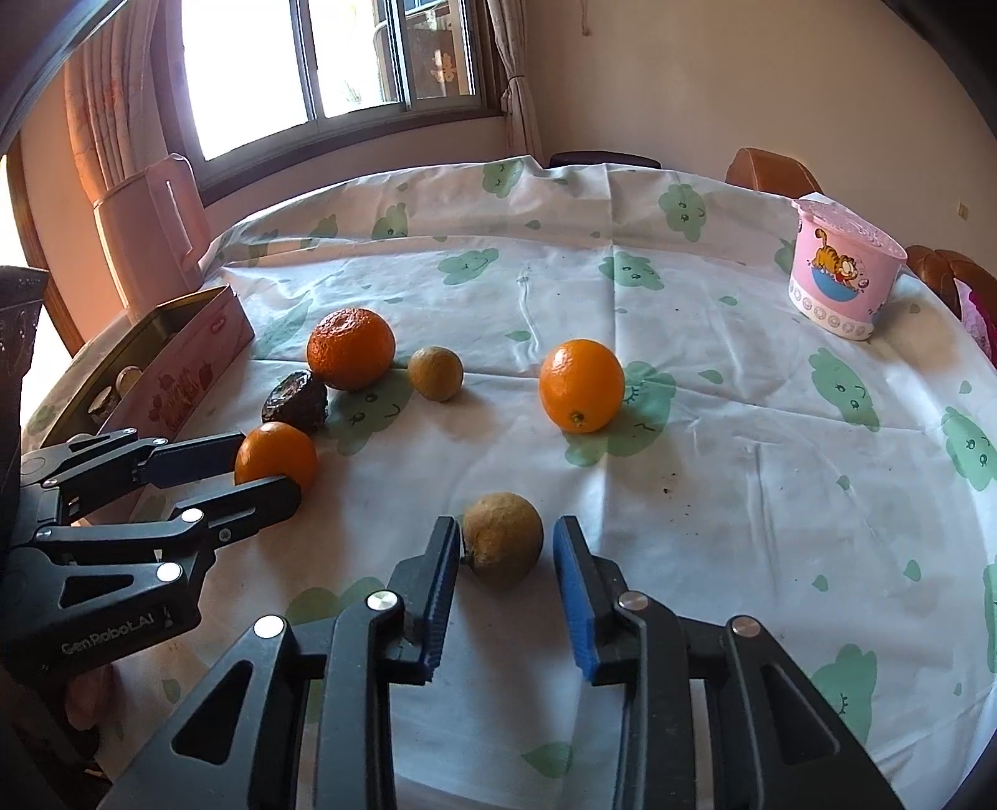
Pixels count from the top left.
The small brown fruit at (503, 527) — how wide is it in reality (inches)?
The true width of the small brown fruit at (503, 527) is 0.9 inches.
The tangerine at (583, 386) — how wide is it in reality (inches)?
The true width of the tangerine at (583, 386) is 1.3 inches.
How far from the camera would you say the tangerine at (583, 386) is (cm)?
From where the picture was taken, the tangerine at (583, 386) is about 14.2 centimeters away.
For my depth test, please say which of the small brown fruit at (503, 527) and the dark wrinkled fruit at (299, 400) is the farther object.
Of the small brown fruit at (503, 527) and the dark wrinkled fruit at (299, 400), the one with the larger depth is the dark wrinkled fruit.
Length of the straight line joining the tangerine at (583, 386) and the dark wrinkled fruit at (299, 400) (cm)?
Between the tangerine at (583, 386) and the dark wrinkled fruit at (299, 400), the distance is 12.4 centimeters.
